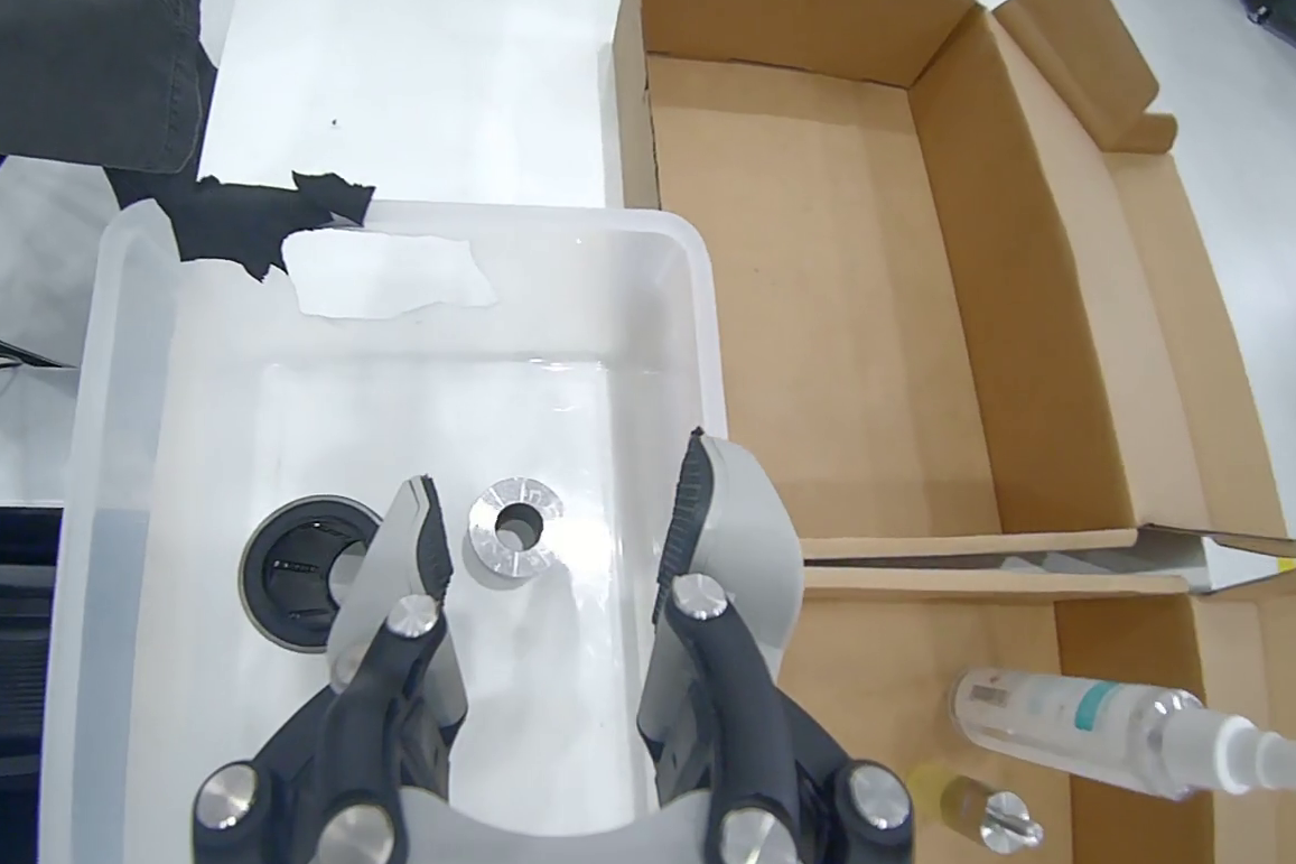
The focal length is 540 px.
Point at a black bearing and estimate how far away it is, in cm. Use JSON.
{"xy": [294, 572], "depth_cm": 19.9}
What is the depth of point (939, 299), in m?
0.312
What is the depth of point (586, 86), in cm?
32.0
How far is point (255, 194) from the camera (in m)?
0.167
